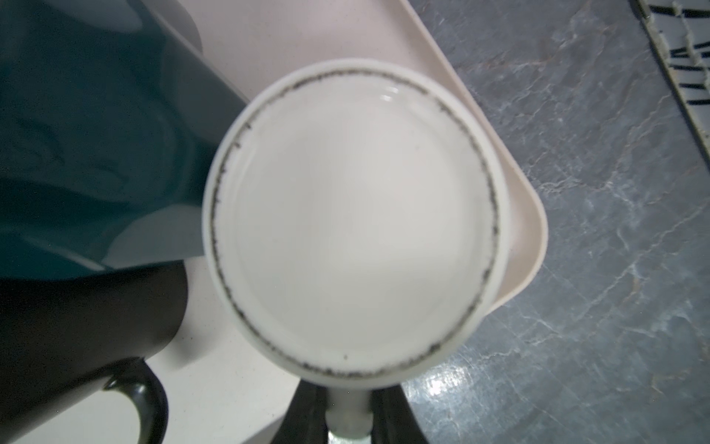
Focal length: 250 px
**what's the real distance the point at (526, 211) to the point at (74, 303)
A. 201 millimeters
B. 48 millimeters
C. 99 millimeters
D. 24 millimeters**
A.

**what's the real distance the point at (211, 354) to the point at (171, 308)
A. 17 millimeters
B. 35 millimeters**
B.

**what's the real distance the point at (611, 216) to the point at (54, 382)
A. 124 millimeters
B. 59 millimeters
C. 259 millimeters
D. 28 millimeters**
C.

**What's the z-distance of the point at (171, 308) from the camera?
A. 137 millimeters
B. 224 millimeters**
A.

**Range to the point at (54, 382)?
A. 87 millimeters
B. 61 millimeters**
A.

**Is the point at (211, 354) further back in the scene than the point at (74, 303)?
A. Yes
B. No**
A.

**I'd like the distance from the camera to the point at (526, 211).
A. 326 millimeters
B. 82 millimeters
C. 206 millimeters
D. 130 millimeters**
D.

